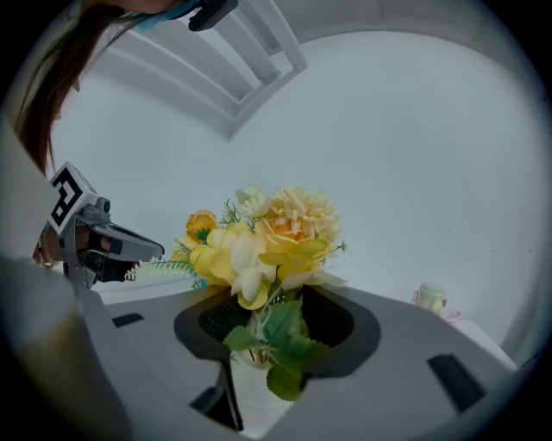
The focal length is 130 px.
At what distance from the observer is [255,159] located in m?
0.61

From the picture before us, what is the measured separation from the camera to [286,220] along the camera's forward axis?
0.09 meters

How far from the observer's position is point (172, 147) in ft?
1.51

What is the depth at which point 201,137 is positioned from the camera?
0.58 m

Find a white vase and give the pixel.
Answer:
[251,388]

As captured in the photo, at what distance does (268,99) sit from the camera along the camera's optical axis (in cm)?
62.0

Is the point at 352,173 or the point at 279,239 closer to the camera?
the point at 279,239

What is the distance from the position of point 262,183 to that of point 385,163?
1.590ft

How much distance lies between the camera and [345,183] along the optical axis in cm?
40.3

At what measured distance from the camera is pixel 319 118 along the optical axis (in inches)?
18.13

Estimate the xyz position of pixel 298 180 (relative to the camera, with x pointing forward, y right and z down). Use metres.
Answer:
(0.488, 0.085, -0.146)

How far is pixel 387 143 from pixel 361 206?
0.823ft

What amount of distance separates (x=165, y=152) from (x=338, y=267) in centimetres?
84.0

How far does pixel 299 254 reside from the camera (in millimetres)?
79

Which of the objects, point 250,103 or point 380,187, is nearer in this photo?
point 380,187

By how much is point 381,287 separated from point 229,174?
0.85 meters

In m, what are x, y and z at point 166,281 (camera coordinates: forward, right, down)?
(0.444, -0.495, 0.284)

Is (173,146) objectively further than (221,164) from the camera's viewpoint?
No
